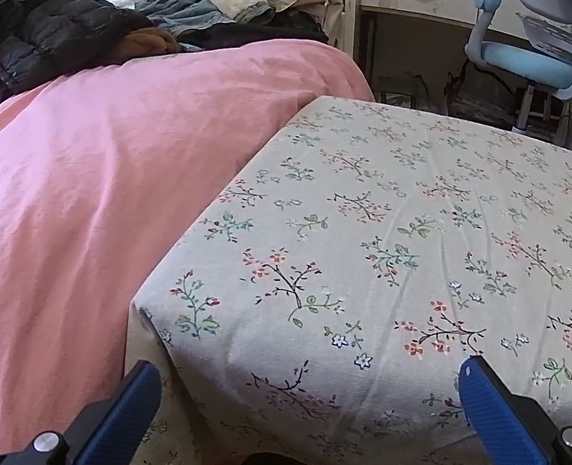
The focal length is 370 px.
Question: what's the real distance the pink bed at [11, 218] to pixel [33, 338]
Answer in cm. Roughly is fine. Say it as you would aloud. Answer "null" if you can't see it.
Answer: ten centimetres

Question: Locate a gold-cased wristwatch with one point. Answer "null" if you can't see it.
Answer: null

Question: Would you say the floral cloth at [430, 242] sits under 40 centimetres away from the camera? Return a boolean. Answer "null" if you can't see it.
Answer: true

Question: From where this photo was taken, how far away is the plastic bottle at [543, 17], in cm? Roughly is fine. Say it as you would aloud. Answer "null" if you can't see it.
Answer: null

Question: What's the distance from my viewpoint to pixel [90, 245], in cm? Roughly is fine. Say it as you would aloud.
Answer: twenty-four centimetres

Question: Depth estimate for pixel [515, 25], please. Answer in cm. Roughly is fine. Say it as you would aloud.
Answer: ninety-five centimetres

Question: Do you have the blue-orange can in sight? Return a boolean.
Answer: false

